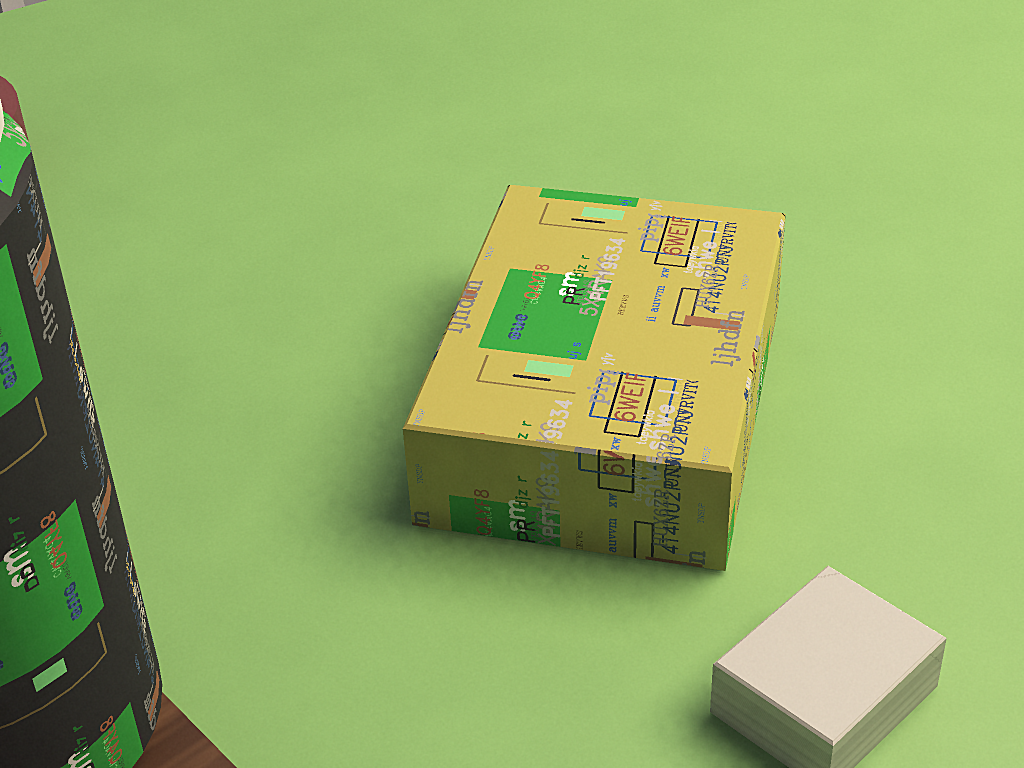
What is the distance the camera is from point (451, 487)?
0.361 metres

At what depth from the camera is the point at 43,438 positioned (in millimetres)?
265

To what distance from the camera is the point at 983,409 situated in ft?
1.295

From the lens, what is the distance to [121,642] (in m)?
0.302

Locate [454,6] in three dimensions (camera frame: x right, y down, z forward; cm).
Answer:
(-1.9, -12.2, 55.5)

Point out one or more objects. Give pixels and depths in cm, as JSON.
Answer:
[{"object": "box", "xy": [600, 377], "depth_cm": 36.2}]

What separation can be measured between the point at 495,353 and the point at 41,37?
0.253 meters

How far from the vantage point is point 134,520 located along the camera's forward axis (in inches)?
14.80

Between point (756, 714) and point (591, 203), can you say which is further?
point (591, 203)

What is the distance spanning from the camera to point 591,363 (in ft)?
1.201

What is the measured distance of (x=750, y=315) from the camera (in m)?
0.377

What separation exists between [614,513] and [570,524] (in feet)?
0.035

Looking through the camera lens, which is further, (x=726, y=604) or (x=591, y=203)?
(x=591, y=203)

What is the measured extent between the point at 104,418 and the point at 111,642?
0.114 m

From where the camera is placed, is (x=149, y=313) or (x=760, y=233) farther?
(x=149, y=313)

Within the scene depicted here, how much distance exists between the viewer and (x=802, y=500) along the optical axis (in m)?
0.374

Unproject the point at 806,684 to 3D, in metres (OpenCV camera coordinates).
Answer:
(0.054, 0.055, 0.315)

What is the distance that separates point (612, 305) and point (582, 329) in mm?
11
